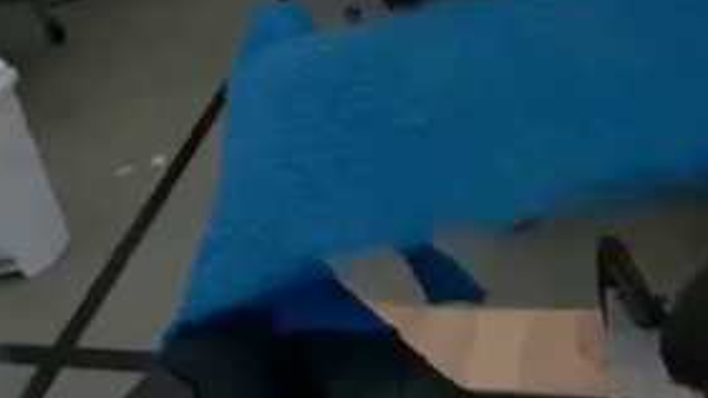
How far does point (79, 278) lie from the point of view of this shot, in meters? 2.346 m.
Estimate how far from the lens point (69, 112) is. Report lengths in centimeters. 337.6 cm.
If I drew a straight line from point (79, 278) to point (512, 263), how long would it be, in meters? 1.219 m.
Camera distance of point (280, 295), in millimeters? 90 mm.
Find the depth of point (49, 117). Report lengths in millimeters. 3373 mm.
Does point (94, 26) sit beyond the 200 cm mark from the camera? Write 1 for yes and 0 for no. 1
